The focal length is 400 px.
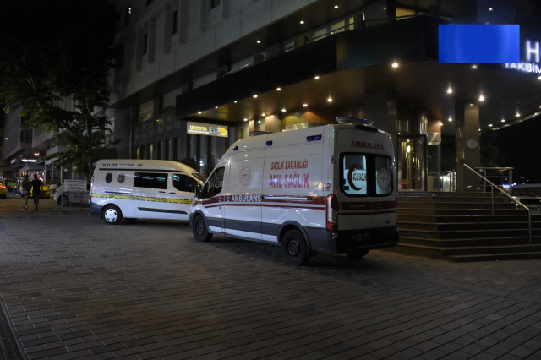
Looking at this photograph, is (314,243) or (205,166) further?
(205,166)

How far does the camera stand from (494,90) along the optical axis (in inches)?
563

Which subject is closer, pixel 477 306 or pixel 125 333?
pixel 125 333

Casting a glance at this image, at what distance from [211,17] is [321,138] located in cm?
1718

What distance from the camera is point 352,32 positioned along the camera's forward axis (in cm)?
1201

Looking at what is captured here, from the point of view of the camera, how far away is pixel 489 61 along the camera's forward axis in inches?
450

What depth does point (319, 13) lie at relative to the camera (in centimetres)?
1625

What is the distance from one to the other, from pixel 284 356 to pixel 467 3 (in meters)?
15.9

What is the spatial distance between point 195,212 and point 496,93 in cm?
1171

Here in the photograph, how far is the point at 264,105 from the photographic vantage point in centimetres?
1792

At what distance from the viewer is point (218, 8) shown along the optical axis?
21.6m

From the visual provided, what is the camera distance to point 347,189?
7.44 meters

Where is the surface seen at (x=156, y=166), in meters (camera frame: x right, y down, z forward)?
(-4.13, -0.48, 14.66)

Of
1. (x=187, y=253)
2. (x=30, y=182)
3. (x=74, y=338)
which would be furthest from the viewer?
(x=30, y=182)

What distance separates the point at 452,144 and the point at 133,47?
2646cm

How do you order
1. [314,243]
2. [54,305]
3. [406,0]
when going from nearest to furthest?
[54,305], [314,243], [406,0]

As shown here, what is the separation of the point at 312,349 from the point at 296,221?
422 cm

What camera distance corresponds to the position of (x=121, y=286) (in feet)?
19.5

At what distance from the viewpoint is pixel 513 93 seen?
14.7 meters

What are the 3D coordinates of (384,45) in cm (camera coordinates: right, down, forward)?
(325, -385, 1152)

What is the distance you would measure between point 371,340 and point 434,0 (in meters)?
14.5

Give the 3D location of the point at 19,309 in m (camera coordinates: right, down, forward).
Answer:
(-2.95, 1.53, 4.75)

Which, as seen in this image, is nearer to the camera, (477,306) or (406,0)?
(477,306)
